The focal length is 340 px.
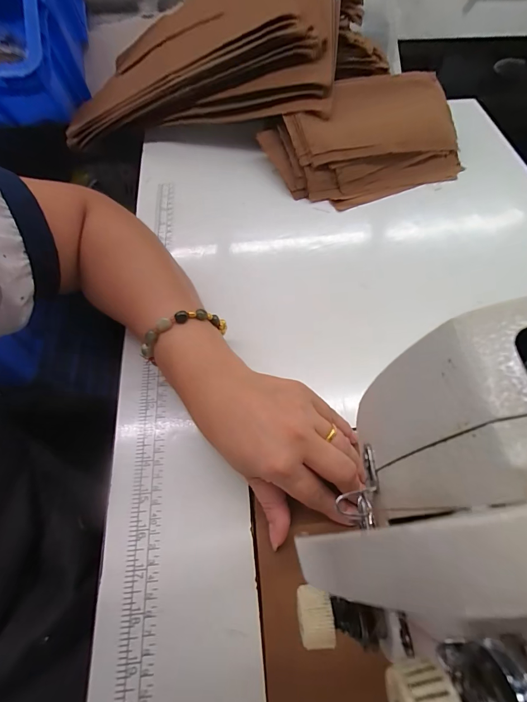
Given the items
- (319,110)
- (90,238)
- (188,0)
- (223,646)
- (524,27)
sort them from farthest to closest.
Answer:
(524,27), (188,0), (319,110), (90,238), (223,646)

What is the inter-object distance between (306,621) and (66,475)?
12.91 inches

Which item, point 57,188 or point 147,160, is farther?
point 147,160

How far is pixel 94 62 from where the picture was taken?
67.1cm

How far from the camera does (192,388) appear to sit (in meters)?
0.252

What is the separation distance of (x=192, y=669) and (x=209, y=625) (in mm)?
24

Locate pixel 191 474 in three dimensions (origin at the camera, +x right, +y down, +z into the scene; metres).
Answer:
(-0.059, 0.100, 0.275)

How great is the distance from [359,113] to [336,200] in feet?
0.370

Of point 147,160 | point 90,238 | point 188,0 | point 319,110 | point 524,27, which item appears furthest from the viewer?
point 524,27

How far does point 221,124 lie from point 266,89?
7.0cm

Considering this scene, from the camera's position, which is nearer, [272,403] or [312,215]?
[272,403]

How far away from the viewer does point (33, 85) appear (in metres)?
0.454

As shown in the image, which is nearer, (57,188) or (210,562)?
(210,562)

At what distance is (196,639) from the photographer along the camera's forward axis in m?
0.225

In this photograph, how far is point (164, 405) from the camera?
30.2 cm

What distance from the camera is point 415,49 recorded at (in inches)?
27.69

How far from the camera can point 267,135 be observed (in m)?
0.446

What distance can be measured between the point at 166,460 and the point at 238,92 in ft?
1.489

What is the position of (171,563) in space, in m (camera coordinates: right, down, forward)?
(-0.067, 0.155, 0.246)

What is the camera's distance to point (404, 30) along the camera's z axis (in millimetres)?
715

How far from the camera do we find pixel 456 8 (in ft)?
2.401

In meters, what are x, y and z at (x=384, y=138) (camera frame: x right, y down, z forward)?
(0.153, -0.268, 0.426)

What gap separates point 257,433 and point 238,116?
429mm
